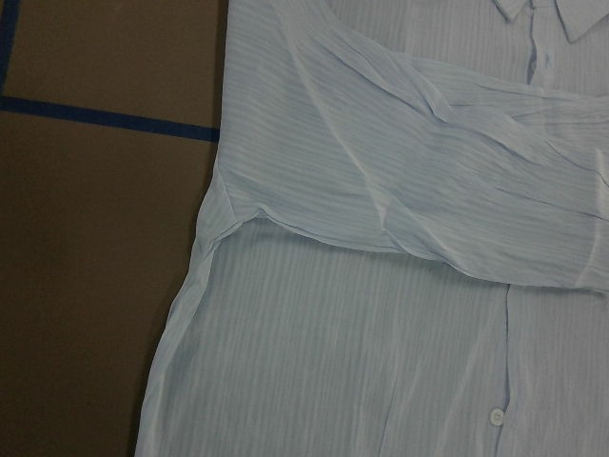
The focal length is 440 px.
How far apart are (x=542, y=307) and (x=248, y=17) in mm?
318

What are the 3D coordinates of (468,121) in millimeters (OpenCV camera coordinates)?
(132, -88, 357)

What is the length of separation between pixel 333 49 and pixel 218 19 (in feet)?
0.287

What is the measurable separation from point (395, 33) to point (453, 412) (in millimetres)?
293

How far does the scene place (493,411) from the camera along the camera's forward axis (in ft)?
1.083

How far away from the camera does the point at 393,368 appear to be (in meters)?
0.317

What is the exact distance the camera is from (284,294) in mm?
306

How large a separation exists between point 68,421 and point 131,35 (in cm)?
25.4

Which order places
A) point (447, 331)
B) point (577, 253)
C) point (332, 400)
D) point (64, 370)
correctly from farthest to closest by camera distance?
point (577, 253), point (447, 331), point (332, 400), point (64, 370)

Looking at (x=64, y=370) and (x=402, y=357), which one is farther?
(x=402, y=357)

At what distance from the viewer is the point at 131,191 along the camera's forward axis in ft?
0.959

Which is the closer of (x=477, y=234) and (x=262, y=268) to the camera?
(x=262, y=268)

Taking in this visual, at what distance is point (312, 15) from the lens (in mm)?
338

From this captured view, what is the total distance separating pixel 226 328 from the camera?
0.295 meters

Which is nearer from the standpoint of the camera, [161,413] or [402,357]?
[161,413]

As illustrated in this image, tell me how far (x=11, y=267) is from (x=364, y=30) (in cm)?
29.9

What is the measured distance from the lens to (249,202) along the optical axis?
0.308 metres

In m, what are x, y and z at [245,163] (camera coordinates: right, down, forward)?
(-0.042, -0.048, 0.312)

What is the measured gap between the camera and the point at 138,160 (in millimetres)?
296

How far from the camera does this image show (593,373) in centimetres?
35.5

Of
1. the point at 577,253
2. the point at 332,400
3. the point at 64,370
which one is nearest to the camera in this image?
the point at 64,370

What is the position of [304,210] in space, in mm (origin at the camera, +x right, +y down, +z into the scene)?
(-1, -14, 316)

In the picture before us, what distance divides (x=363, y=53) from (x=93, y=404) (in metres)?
0.309
